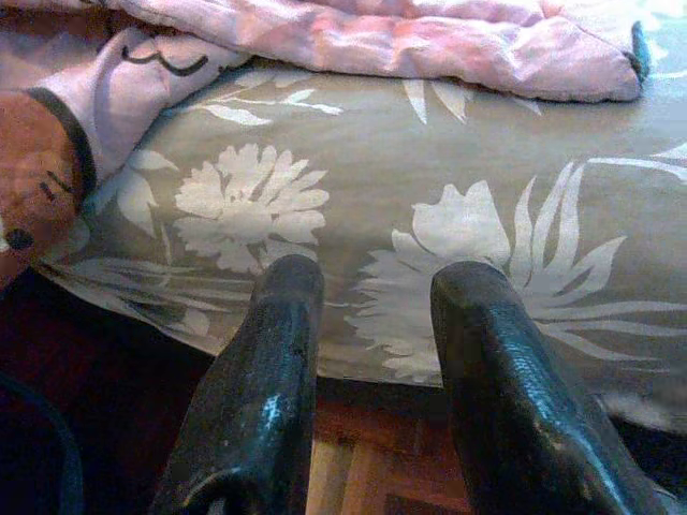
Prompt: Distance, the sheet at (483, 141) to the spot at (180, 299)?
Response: 0.257 m.

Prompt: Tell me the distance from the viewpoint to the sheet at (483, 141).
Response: 0.237 m.

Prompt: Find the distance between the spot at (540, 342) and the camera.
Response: 0.066 m.

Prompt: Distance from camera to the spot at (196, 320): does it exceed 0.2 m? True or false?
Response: True.

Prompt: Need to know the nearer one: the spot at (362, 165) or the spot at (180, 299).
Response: The spot at (362, 165).

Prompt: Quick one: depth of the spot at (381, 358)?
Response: 0.328 m.

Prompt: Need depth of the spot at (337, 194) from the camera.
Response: 0.249 m.

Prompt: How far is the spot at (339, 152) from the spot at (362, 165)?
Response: 0.016 m.

